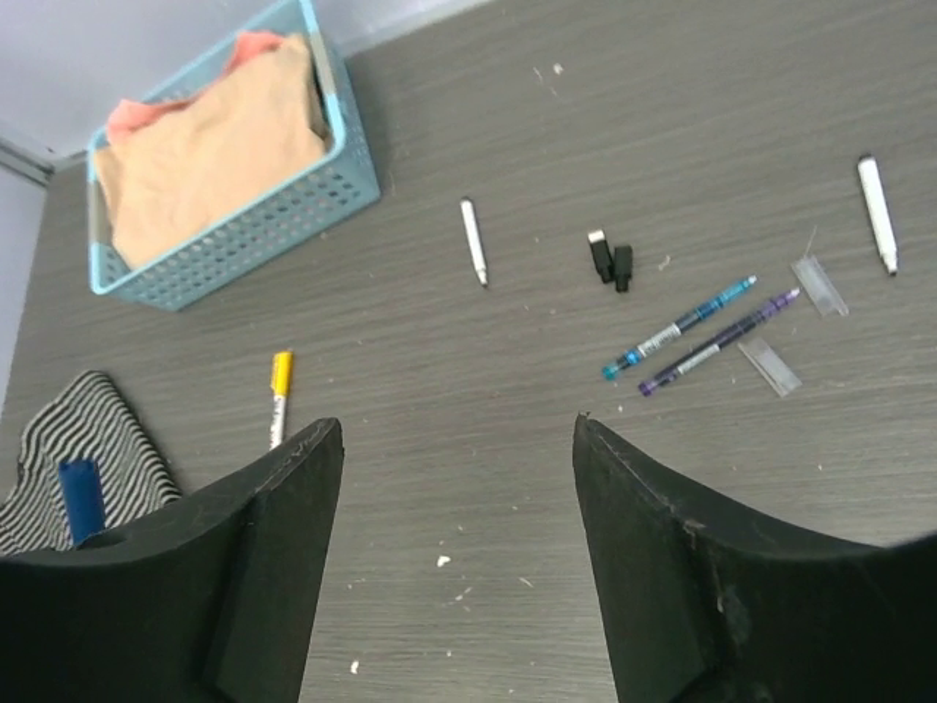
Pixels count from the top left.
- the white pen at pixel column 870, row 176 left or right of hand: Right
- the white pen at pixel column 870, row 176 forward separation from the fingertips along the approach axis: 25 cm
